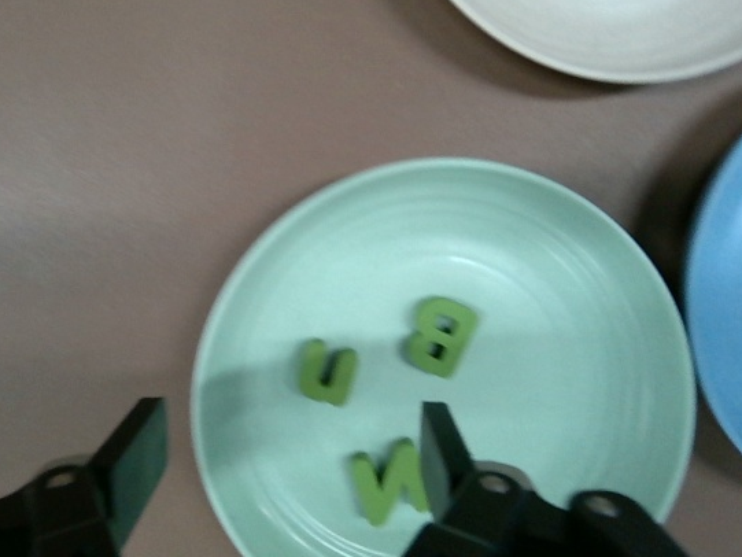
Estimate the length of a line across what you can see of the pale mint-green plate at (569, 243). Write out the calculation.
Physical span ≈ 19.3 cm
Edges: (191, 387), (680, 321)
Span in the image = sqrt((680 - 191)^2 + (387 - 321)^2) = 493 px
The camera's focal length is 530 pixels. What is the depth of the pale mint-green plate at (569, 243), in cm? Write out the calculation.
Distance from the camera = focal length * physical span / span in the image = 530 * 19.3 / 493 = 20.7 cm
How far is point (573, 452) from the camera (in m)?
0.231
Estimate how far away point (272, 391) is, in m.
0.228
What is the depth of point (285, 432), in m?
0.229
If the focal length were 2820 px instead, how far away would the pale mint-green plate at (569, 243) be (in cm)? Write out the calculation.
Distance from the camera = focal length * physical span / span in the image = 2820 * 19.3 / 493 = 110.4 cm
